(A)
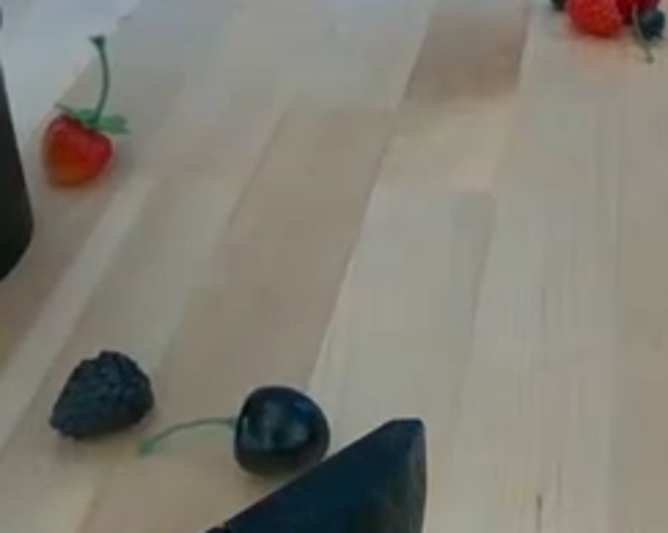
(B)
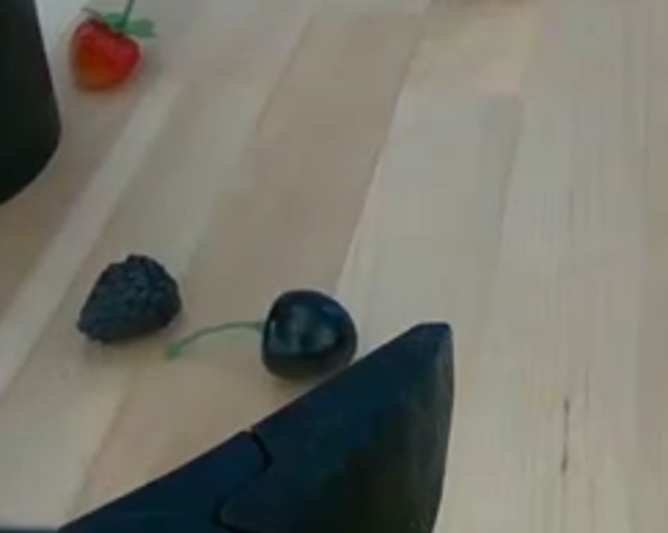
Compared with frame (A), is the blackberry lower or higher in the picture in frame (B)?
higher

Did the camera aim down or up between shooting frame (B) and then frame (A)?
up

